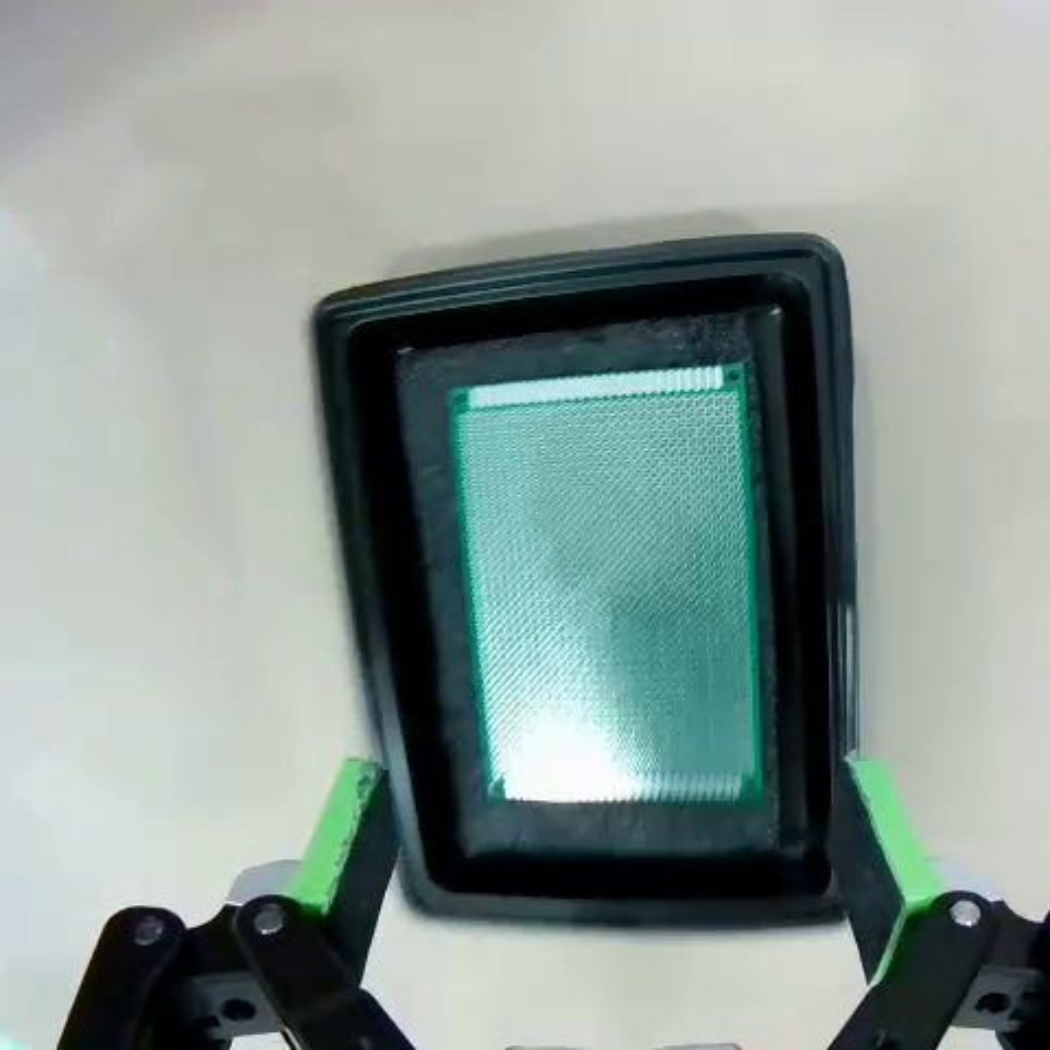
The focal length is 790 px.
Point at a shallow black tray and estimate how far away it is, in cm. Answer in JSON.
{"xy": [405, 340], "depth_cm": 20.8}
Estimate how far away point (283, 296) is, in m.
0.23
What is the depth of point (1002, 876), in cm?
22.1
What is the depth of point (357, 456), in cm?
20.5
